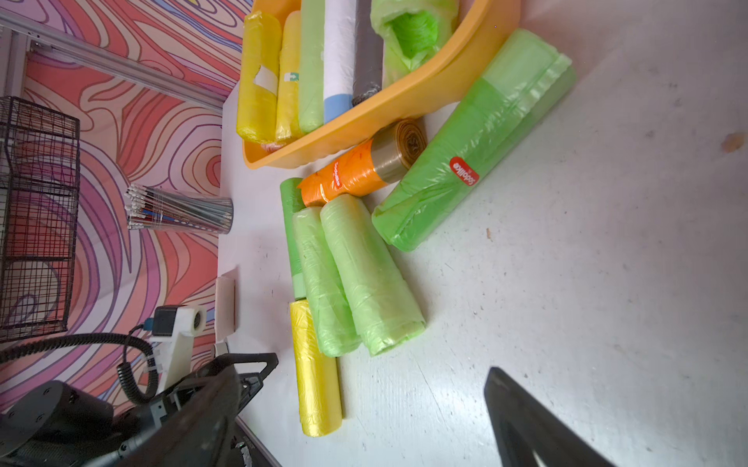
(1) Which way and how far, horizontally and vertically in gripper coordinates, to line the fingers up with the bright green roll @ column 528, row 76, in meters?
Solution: The in-plane displacement from the gripper axis to the bright green roll @ column 528, row 76 amounts to 0.091 meters to the right and 0.095 meters up.
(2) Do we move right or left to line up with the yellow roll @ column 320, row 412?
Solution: I'd say left.
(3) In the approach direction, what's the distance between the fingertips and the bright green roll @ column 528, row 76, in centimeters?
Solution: Approximately 10.3 centimeters.
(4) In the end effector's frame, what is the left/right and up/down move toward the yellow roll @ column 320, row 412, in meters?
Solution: To center the yellow roll @ column 320, row 412 on the tool axis, the gripper moves 0.044 meters to the left and 0.197 meters down.
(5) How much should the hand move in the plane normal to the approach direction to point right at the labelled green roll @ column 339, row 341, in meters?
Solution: The sideways and vertical offset from the gripper's axis to the labelled green roll @ column 339, row 341 is 0.023 meters to the left and 0.110 meters down.
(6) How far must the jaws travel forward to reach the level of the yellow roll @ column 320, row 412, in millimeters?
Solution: It's 107 millimeters.
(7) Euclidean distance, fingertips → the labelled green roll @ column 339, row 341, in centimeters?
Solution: It's 16.3 centimeters.
